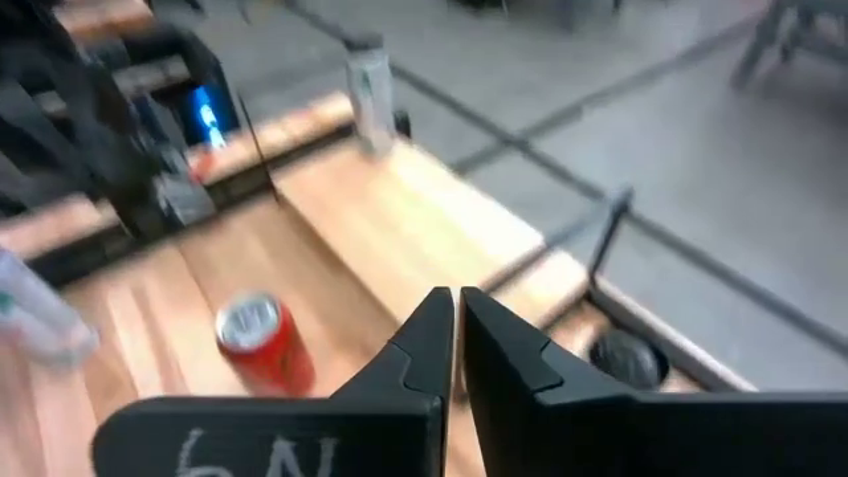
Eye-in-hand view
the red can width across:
5.8 cm.
